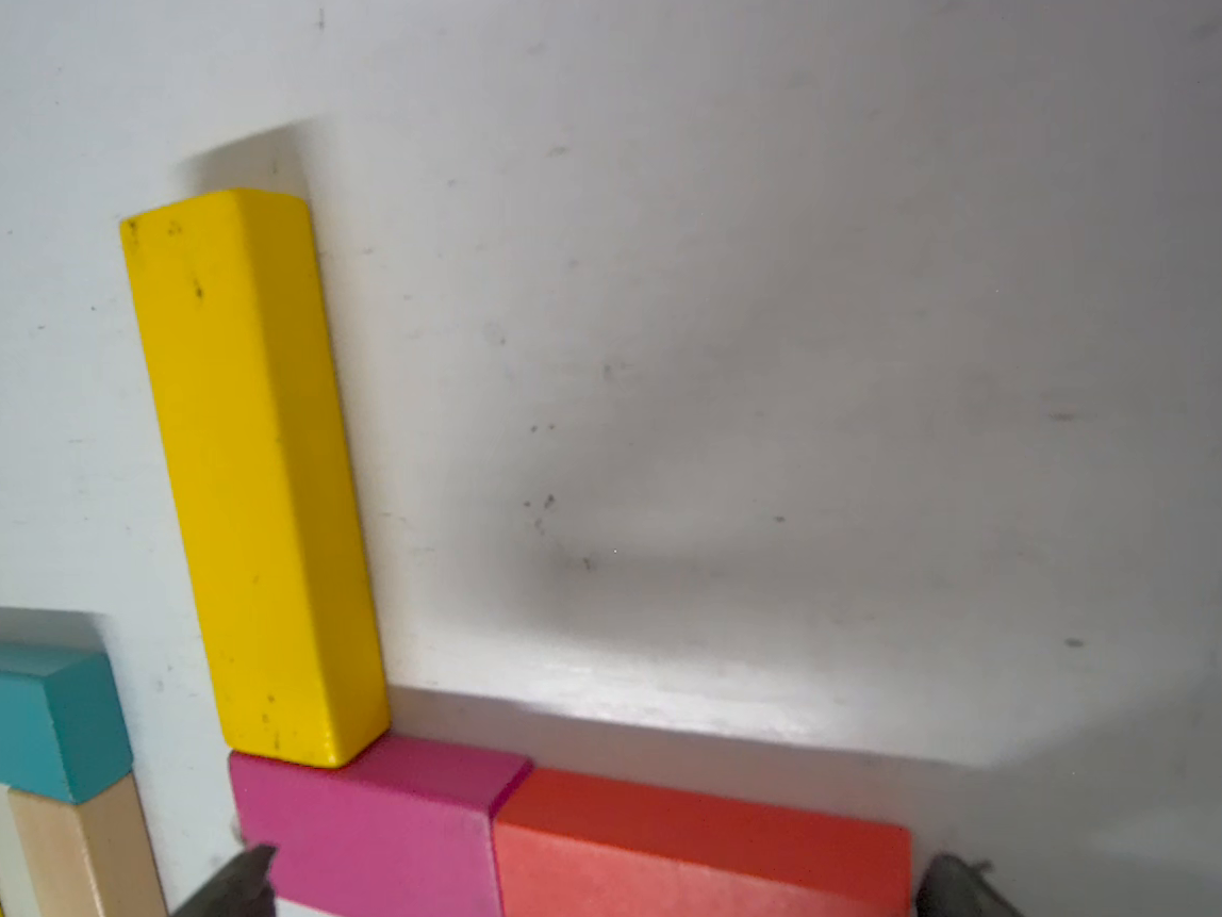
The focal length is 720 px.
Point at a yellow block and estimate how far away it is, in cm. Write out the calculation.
Position in the image: (223, 261)
Edge pixels: (209, 194), (323, 767)
Span in the image = √((323 - 209)² + (767 - 194)²) = 584 px
Physical span ≈ 8.9 cm
Distance from the camera = focal length × physical span / span in the image = 720 × 8.9 / 584 = 11.0 cm
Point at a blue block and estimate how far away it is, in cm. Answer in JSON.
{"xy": [23, 705], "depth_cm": 16.2}
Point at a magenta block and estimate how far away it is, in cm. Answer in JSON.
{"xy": [378, 829], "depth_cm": 12.4}
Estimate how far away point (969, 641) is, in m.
0.091
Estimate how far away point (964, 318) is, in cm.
8.3
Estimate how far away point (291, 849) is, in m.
0.134
